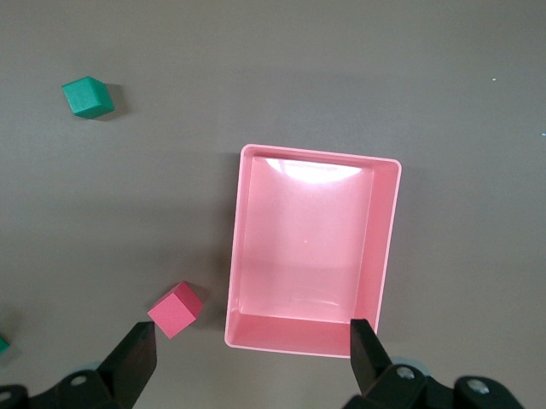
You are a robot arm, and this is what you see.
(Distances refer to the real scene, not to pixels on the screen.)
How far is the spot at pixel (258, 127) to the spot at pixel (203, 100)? I get 4.2 in.
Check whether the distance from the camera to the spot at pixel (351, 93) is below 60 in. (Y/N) Y
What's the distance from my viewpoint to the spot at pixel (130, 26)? Around 22.0 in.
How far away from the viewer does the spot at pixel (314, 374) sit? 25.0 in, roughly.
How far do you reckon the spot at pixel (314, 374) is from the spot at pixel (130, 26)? Around 28.2 in.
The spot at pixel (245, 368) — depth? That's 25.0 in.
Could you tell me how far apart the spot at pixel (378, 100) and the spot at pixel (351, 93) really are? About 1.9 in, straight-line.
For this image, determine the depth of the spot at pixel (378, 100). Roughly 22.6 in.
